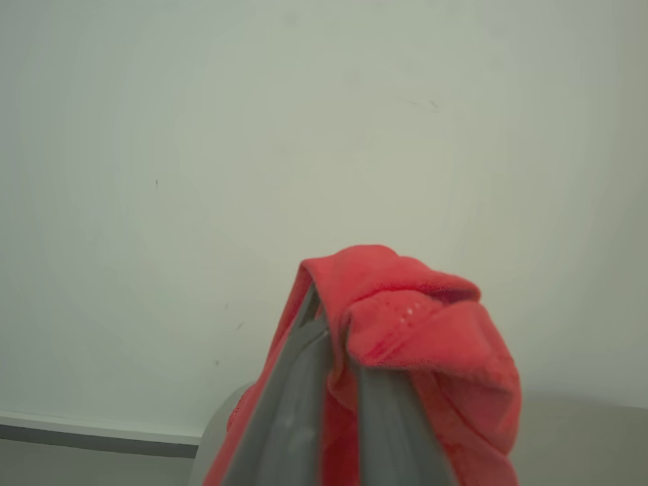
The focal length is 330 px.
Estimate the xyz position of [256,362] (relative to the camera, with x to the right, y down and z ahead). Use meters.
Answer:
(-0.138, 0.247, 0.684)

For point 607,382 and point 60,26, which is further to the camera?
point 607,382

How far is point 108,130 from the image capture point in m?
0.568

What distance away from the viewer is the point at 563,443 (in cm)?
49.8

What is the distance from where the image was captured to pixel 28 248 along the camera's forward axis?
60.7 centimetres

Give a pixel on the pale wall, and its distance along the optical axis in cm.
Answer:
(124,169), 58.5 cm

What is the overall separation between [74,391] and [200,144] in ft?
1.833

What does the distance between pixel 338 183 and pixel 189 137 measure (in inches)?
10.08

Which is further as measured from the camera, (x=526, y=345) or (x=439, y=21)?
(x=526, y=345)

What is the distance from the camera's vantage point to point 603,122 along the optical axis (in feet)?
1.859

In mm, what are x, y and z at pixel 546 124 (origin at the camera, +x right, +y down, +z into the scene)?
(400, -214, 572)

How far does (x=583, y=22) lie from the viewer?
0.529 m

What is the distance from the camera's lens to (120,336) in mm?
655

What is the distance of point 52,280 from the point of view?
0.622m

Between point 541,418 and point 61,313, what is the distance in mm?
914

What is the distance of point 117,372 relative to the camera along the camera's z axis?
671 millimetres

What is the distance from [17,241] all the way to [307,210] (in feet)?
1.651
